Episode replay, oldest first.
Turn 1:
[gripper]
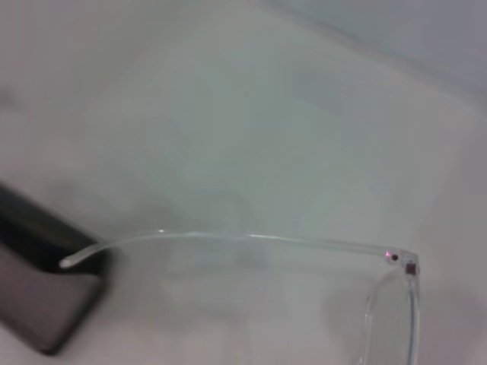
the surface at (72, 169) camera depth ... 41.9 centimetres.
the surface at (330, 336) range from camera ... 32.8 centimetres.
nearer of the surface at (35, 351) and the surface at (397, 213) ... The surface at (35, 351).
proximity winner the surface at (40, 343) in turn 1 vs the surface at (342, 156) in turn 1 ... The surface at (40, 343) in turn 1.
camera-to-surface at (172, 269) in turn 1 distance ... 36.2 centimetres.
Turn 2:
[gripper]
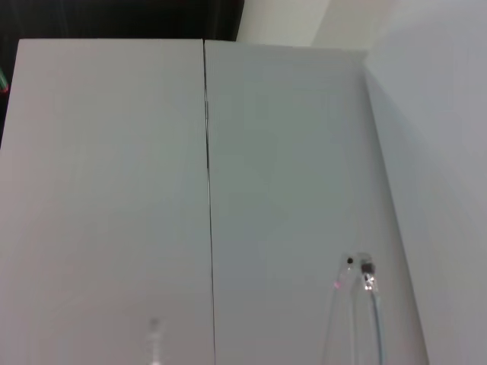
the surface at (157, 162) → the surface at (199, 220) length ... 14.3 centimetres.
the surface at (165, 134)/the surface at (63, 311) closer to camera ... The surface at (63, 311).
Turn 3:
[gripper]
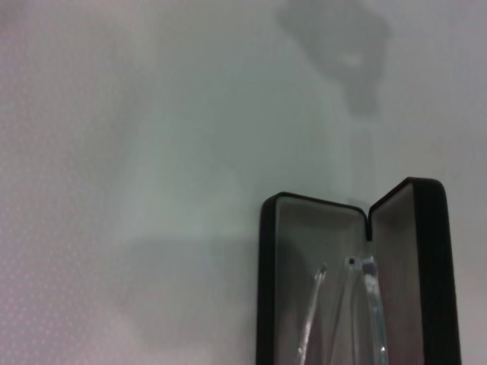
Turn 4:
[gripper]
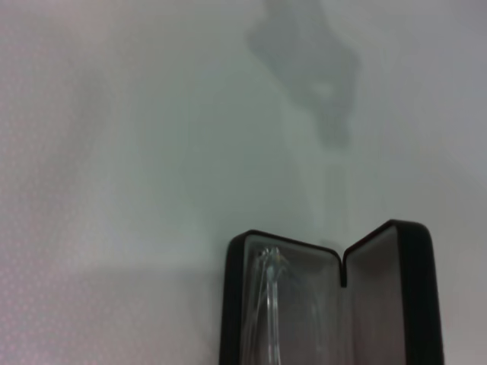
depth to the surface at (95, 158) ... 20.6 centimetres.
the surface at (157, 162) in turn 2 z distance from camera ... 89.4 centimetres.
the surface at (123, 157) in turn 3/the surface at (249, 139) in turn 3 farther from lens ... The surface at (249, 139) in turn 3.
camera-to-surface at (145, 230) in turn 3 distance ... 22.3 centimetres.
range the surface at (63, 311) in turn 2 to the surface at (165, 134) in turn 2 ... 37.2 centimetres.
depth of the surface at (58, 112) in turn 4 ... 20.3 centimetres.
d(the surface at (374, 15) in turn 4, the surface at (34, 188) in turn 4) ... 29.2 centimetres.
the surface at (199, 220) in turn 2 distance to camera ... 86.2 centimetres.
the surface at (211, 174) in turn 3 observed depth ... 24.7 centimetres.
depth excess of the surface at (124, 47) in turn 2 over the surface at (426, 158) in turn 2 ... 16.0 centimetres.
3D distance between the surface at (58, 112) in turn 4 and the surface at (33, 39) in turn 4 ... 3.5 centimetres.
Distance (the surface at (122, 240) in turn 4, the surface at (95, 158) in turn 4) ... 3.8 centimetres.
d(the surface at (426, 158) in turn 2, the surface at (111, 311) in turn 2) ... 60.1 centimetres.
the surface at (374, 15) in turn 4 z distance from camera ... 36.8 centimetres.
